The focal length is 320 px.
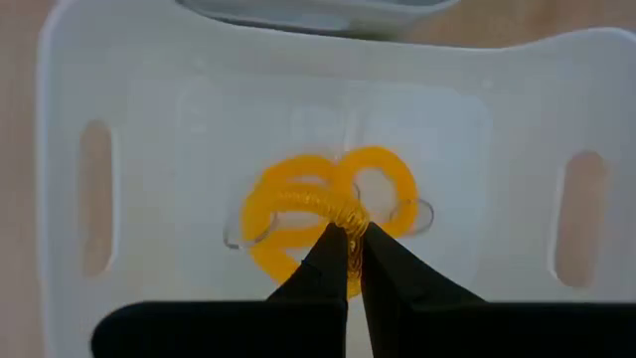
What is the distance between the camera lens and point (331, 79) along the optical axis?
176mm

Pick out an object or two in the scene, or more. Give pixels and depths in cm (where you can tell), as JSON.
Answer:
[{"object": "white tray", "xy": [497, 129], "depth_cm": 18.6}, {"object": "orange spring keychain", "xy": [313, 207]}]

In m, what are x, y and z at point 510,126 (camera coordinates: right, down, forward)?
(0.112, -0.032, 0.187)

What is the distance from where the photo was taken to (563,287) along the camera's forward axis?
20.0 centimetres

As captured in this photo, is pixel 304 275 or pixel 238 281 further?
pixel 238 281

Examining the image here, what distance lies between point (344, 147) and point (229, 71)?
74 mm

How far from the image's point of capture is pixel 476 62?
0.183m

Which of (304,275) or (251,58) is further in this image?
(251,58)

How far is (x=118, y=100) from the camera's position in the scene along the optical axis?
16.9cm

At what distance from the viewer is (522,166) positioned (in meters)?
0.190

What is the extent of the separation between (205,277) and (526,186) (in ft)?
0.641

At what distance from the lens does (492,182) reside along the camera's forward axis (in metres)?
0.188

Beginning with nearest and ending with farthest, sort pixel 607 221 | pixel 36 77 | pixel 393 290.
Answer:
pixel 393 290 → pixel 36 77 → pixel 607 221

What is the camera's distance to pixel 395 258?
7.8 cm

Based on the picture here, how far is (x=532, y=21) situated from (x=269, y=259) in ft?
0.665

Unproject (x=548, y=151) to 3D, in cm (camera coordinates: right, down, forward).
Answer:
(13.8, -1.8, 19.1)

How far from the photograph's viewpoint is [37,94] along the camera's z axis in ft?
0.543

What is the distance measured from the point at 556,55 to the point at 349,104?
127mm
